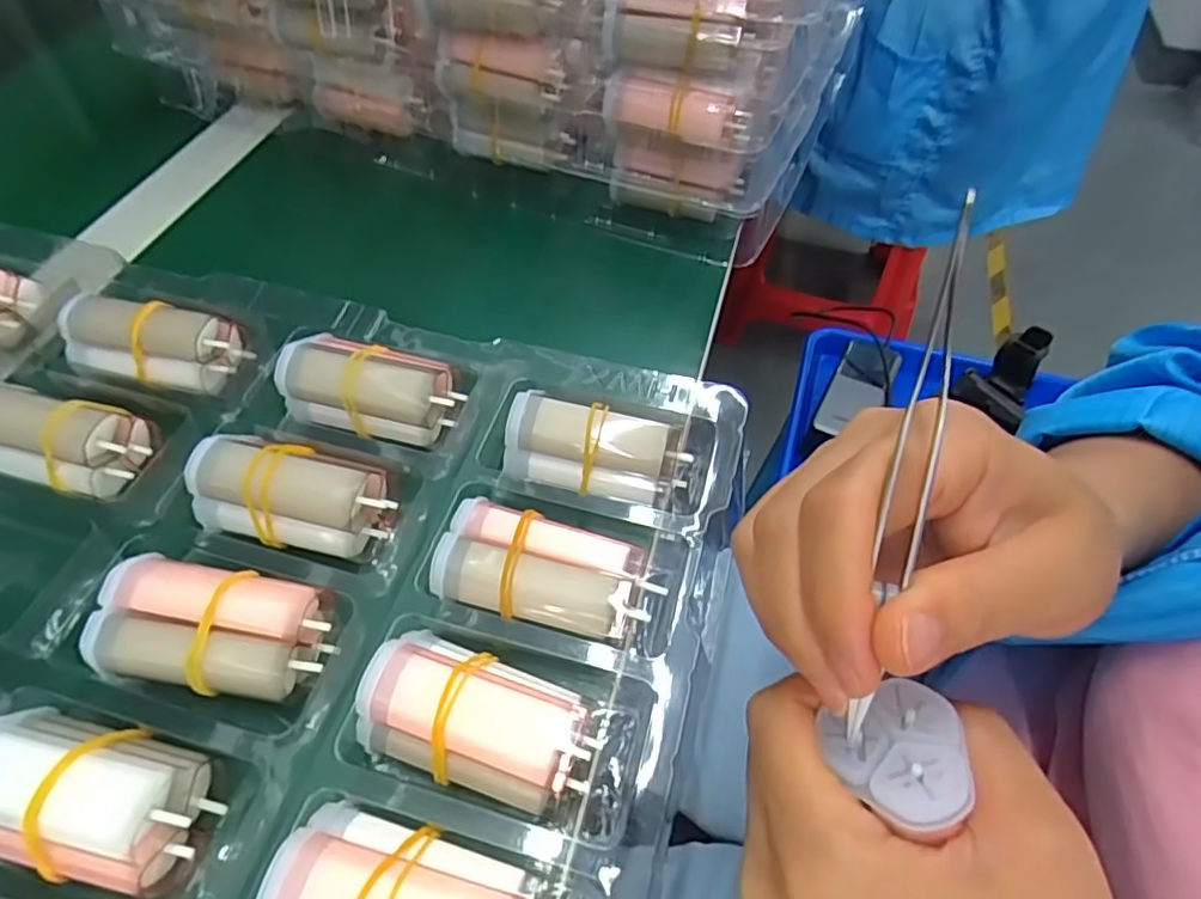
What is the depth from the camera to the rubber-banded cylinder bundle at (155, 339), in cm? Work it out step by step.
Opposite edges: (58, 315), (253, 358)
Actual size parallel to the image plane: about 8.3 cm
Size in pixels = sqrt((253 - 58)^2 + (358 - 315)^2) = 200 px
Focal length: about 680 px
Distance from the camera = focal length * actual size / size in pixels = 680 * 8.3 / 200 = 28.2 cm
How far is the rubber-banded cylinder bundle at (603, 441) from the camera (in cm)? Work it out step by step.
Opposite edges: (505, 427), (676, 468)
Actual size parallel to the image plane: about 6.6 cm
Size in pixels = sqrt((676 - 505)^2 + (468 - 427)^2) = 176 px
Distance from the camera = focal length * actual size / size in pixels = 680 * 6.6 / 176 = 25.5 cm
